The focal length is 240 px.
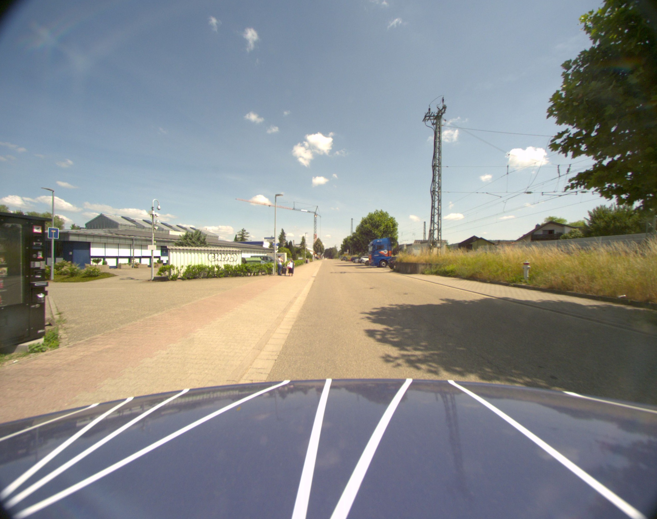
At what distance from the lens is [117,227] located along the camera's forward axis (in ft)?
102

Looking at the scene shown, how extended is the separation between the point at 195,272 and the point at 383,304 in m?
12.9

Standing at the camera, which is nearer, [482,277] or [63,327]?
[63,327]

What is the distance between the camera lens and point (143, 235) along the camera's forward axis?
28630 mm

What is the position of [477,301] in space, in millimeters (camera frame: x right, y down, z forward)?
(5497, 1529, 8718)

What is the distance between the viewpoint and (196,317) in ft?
20.4

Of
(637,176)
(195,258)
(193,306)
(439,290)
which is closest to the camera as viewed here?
(637,176)

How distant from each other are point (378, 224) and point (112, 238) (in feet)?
104

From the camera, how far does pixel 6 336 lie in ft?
11.0

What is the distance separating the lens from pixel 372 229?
36546mm

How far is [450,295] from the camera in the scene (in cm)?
996

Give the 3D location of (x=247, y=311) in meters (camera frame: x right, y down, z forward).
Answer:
(-2.40, 1.55, 7.04)

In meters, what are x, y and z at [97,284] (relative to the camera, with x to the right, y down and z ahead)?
(-15.06, 1.62, 15.57)

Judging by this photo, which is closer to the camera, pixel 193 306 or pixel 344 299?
pixel 193 306

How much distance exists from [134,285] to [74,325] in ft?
35.2

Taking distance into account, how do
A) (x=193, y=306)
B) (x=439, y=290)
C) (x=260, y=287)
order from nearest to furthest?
1. (x=193, y=306)
2. (x=439, y=290)
3. (x=260, y=287)

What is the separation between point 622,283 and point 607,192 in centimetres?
339

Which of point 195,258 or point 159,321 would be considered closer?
point 159,321

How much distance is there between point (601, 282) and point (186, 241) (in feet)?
104

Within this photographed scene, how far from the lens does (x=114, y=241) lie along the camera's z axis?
23.3 m

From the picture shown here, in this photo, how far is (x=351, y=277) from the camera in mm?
19175

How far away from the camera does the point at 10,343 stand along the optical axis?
3362 mm

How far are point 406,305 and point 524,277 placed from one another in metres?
7.42
